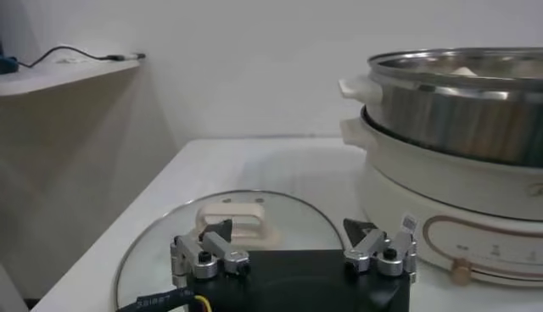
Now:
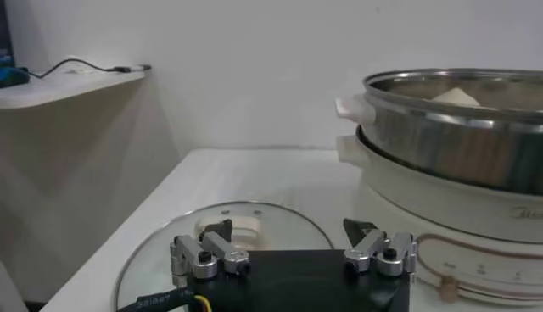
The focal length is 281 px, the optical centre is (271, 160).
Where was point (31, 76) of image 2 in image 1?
[21, 66]
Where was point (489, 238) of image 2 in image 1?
[503, 218]
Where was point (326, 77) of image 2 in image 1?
[326, 62]
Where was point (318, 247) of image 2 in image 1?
[323, 233]
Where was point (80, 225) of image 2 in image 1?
[78, 220]
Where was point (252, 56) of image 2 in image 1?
[250, 42]
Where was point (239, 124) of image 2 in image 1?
[238, 112]
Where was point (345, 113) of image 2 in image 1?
[350, 92]
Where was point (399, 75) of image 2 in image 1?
[404, 55]
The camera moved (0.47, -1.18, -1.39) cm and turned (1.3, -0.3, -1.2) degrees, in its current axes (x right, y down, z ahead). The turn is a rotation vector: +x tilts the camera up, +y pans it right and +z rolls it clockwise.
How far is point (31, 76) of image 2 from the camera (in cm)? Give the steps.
Same point in image 1: (21, 66)
Lens distortion: small
With the camera's turn undone = (21, 66) rotated by (-1.3, 0.3, 1.2) degrees = (27, 68)
Parallax in y = 68 - 76 = -8 px, too small to triangulate
Depth ≈ 60.9 cm
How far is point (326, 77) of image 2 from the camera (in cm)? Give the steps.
Same point in image 1: (326, 62)
Lens distortion: small
With the camera's turn undone = (326, 62) rotated by (-1.3, 0.3, 1.2) degrees = (329, 70)
Parallax in y = 70 - 77 = -7 px, too small to triangulate
Depth ≈ 67.6 cm
